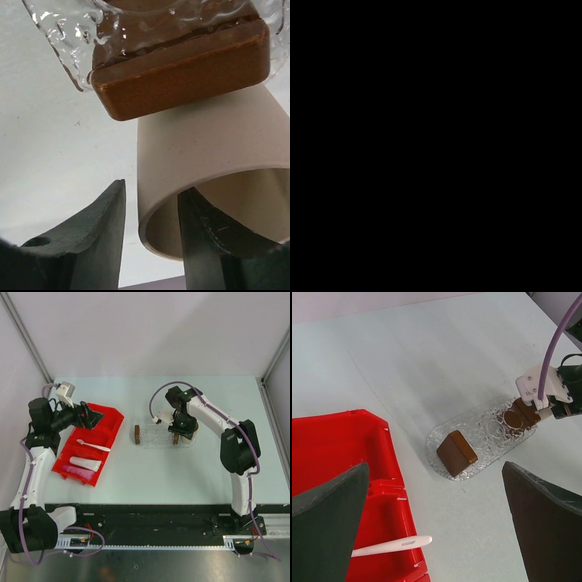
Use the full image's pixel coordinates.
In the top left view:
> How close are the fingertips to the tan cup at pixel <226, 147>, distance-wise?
About 2.3 inches
